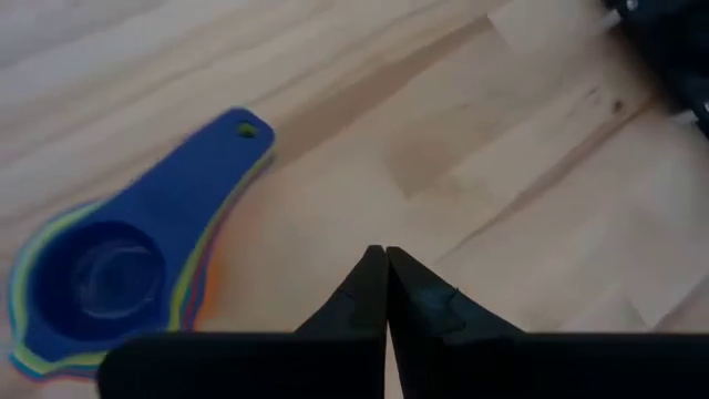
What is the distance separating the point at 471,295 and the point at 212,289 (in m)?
0.17

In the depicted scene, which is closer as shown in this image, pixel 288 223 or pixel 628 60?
pixel 288 223

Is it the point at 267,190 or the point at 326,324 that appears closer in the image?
the point at 326,324

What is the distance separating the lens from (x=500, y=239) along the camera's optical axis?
264mm

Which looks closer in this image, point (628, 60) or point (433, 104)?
point (433, 104)

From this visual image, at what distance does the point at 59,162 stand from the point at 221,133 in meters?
0.12

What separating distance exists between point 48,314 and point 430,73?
27.0cm

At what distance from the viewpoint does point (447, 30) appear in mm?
289

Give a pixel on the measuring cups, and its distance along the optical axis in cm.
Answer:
(111, 282), 16.0 cm

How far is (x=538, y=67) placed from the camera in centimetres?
30.0

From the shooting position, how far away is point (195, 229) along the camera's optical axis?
0.528 feet

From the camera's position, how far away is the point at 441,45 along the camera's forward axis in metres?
0.28

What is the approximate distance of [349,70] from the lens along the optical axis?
266 millimetres

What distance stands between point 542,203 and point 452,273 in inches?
3.69

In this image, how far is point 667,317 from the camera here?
0.28 m

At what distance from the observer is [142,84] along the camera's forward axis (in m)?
0.24

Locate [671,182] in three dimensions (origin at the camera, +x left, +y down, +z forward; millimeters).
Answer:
(-271, -18, 305)

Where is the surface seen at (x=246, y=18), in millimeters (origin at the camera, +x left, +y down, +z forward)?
(80, -134, 258)
